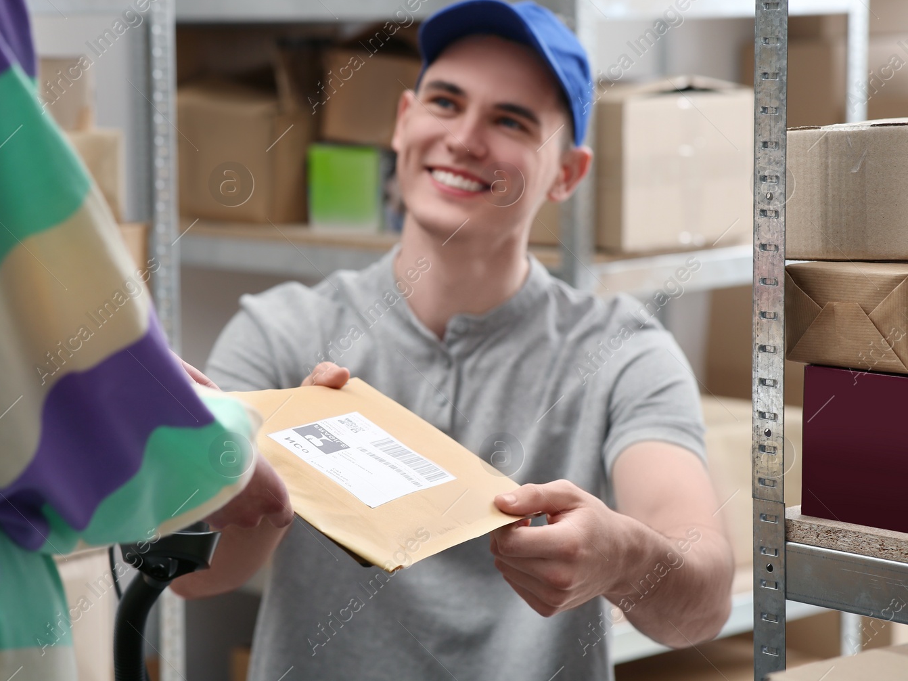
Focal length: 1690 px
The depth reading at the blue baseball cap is 196 cm.
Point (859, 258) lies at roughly 144 cm from the camera.
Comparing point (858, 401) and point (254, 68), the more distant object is point (254, 68).
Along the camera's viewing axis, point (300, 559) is 190 cm out.
